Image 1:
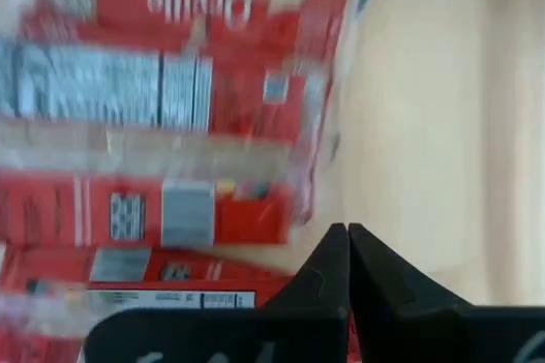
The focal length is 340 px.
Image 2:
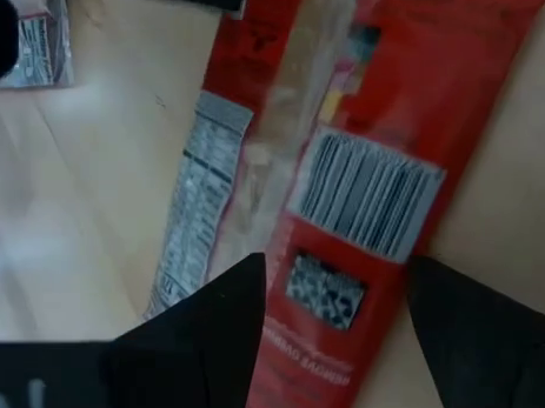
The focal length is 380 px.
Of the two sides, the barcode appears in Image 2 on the right.
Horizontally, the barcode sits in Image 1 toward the left.
